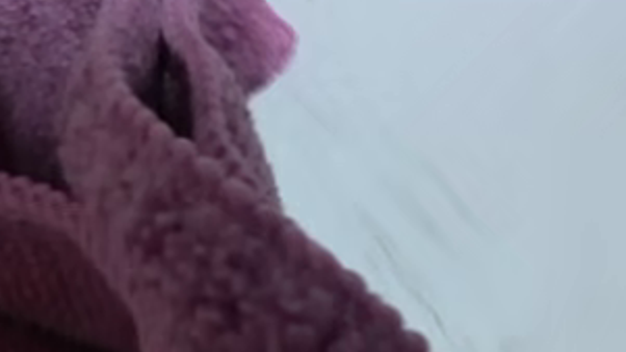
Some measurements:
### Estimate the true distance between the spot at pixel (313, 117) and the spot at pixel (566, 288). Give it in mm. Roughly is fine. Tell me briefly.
About 129 mm.

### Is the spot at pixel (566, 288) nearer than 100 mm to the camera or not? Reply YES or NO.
NO.

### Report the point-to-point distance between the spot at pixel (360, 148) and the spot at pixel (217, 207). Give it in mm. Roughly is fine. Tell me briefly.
Estimated: 201 mm.

